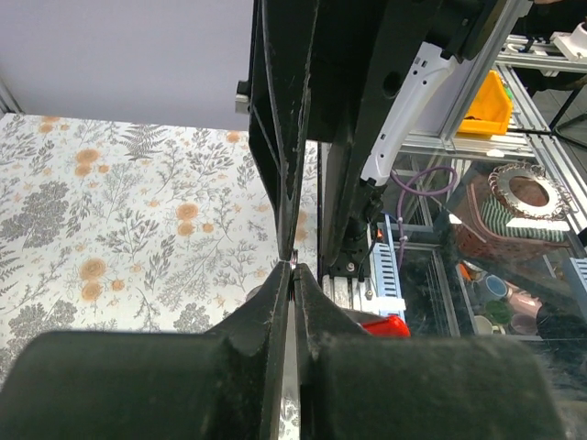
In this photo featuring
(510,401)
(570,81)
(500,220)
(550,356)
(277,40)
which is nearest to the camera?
(510,401)

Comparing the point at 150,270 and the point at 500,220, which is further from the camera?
the point at 500,220

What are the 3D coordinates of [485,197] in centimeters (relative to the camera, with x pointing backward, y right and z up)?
(-74.4, 39.9, 5.7)

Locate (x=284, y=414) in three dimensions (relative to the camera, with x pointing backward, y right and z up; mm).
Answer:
(-470, -15, -252)

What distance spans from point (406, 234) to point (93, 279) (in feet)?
1.791

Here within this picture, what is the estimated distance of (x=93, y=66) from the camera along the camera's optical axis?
0.751 m

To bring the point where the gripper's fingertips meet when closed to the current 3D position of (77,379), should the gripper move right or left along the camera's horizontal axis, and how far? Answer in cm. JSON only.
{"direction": "left", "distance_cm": 1.6}

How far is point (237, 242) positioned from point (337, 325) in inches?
21.89

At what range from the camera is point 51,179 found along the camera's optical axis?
0.685 meters

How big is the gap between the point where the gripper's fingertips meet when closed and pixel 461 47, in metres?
0.431

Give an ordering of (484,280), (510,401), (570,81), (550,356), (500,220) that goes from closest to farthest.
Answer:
(510,401), (550,356), (484,280), (500,220), (570,81)

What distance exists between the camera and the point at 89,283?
55.9 cm

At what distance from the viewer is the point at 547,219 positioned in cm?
71.9

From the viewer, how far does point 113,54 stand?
2.394ft

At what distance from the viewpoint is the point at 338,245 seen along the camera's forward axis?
0.535 ft

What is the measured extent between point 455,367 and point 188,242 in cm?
62.1

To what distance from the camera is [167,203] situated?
2.192 feet

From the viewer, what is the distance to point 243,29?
2.250 ft

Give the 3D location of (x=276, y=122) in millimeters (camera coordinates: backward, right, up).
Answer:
(-142, -8, 41)

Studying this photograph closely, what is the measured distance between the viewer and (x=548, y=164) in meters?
0.827

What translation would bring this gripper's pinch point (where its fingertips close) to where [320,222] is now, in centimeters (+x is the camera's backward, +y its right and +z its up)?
(-52.2, 5.0, 2.3)

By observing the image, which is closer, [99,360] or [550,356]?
[99,360]

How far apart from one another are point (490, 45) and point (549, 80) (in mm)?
876

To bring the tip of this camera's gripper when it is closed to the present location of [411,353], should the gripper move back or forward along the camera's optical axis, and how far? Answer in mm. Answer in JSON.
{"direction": "back", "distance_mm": 116}

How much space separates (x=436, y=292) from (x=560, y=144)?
0.624m

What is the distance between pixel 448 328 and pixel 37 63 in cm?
95.7

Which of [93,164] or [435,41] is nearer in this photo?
[435,41]
